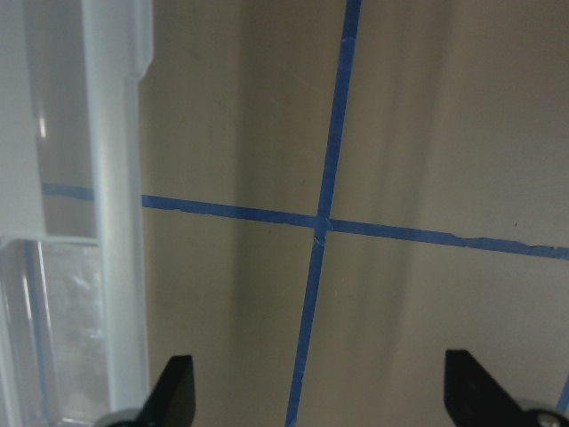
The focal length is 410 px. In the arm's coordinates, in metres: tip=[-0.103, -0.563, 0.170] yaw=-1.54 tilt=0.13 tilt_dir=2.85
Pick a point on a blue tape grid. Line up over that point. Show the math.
Blue tape grid: pixel (323, 224)
Where the gripper would land: (310, 234)
Error right in the image ≈ 0.010 m
Error up in the image ≈ 0.009 m
Image right, in the arm's axes = (cos(yaw), sin(yaw)) = (cos(-1.54), sin(-1.54)) = (0.031, -1.000)
Image up, in the arm's axes = (-sin(yaw), cos(yaw)) = (1.000, 0.031)
Move = error right × image right + error up × image up = 0.010 × (0.031, -1.000) + 0.009 × (1.000, 0.031) = (0.009, -0.010) m
Target = tip + move = (-0.103, -0.563) + (0.009, -0.010) = (-0.094, -0.573) m
Length of the move = √(0.009² + (-0.010)²) = 0.013 m
Already lined up (within 0.02 m)? 0.013 < 0.02, so yes
